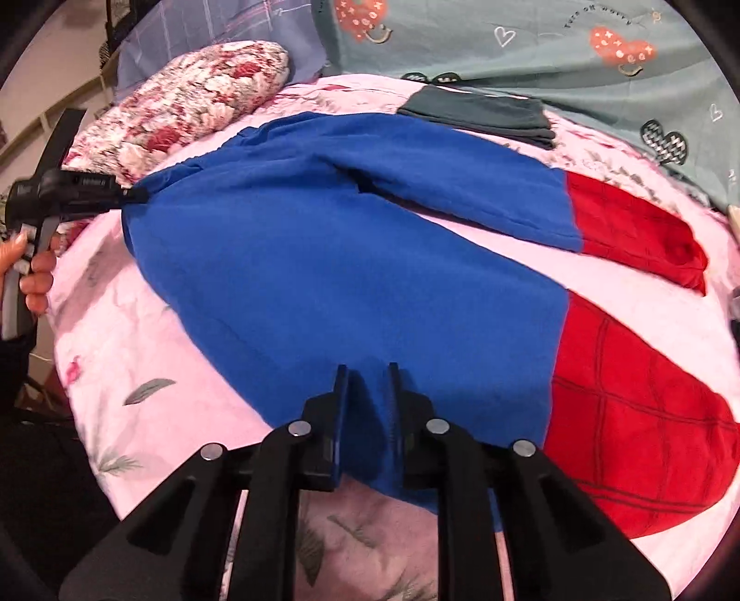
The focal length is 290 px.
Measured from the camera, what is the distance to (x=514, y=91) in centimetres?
40.6

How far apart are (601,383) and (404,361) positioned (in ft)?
0.357

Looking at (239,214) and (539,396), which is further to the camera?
(239,214)

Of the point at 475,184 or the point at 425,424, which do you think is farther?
the point at 475,184

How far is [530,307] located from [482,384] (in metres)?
0.056

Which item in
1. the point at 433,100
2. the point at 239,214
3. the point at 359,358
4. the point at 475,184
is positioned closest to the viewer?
the point at 359,358

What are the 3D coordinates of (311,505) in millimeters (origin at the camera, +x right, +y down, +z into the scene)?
(-22, 82, 92)

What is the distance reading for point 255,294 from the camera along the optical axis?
0.150m

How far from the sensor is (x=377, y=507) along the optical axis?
9.1cm

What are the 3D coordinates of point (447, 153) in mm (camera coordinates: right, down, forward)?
(81, -147, 247)

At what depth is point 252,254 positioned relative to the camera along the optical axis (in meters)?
0.165

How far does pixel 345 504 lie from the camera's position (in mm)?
92

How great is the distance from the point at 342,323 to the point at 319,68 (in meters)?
0.713

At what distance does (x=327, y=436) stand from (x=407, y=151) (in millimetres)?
245

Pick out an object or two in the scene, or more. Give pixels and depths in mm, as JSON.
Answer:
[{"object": "pink bed sheet", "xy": [139, 352], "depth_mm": 141}]

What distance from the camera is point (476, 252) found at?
16.9 cm

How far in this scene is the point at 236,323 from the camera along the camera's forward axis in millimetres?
141

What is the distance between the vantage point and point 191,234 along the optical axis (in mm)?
181
